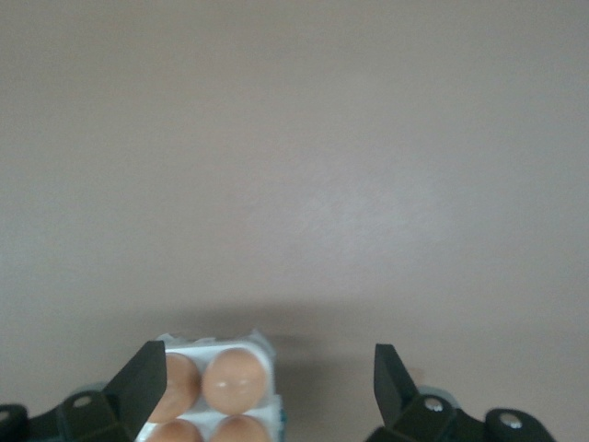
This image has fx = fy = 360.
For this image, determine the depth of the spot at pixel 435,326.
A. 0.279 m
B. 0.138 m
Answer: A
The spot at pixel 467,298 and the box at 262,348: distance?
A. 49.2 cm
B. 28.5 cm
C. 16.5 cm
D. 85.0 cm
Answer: C
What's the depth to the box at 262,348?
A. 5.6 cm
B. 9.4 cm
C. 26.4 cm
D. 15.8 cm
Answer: C
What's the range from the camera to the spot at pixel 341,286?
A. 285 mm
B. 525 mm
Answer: A
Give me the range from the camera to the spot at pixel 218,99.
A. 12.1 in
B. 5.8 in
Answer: A
